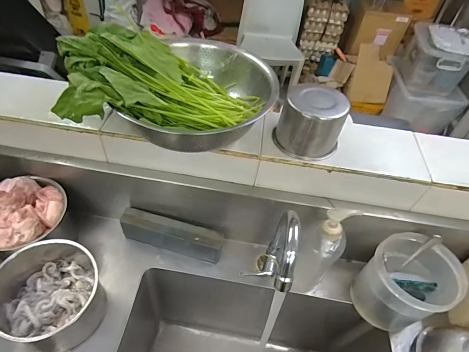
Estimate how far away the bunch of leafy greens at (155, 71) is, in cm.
53.6
